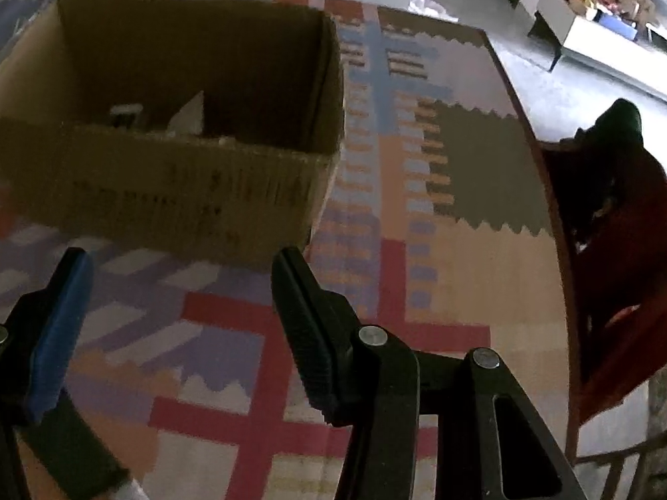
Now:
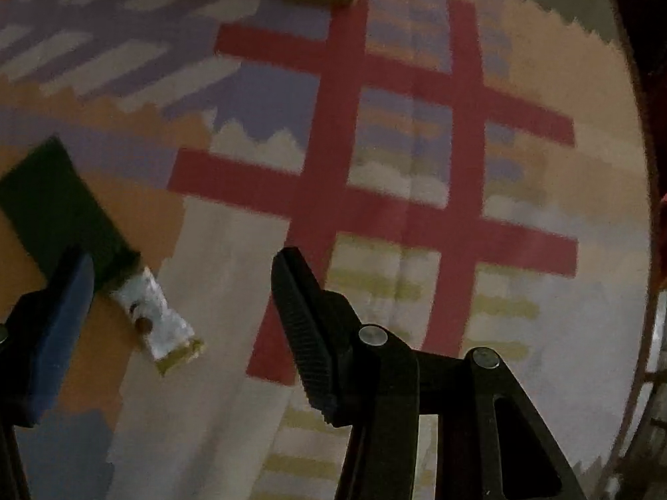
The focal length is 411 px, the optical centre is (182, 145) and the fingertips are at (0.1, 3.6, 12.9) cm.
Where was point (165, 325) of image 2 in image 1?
out of view
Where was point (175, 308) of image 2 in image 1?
out of view
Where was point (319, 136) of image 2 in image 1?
[262, 385]
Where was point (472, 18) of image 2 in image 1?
[402, 257]
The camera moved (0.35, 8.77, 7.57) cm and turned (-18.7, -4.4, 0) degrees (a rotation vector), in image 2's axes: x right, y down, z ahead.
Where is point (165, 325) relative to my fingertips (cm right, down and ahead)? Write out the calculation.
Same point in image 1: out of view, so can't triangulate
Depth by eye ≈ 18.3 cm
Right of the camera ≈ -0.8 cm
Down from the camera ≈ 8.6 cm
From the fingertips = (right, down, depth) − fingertips = (-0.8, 8.6, 18.3) − (0.1, 3.6, 12.9) = (-0.9, 5.0, 5.4) cm
Is that point where the fingertips would close? no
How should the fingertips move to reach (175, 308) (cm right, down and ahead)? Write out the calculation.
Same point in image 1: out of view, so can't triangulate
Depth by eye ≈ 19.4 cm
Right of the camera ≈ -0.3 cm
Down from the camera ≈ 8.2 cm
From the fingertips = (right, down, depth) − fingertips = (-0.3, 8.2, 19.4) − (0.1, 3.6, 12.9) = (-0.4, 4.6, 6.5) cm
Is that point where the fingertips would close? no
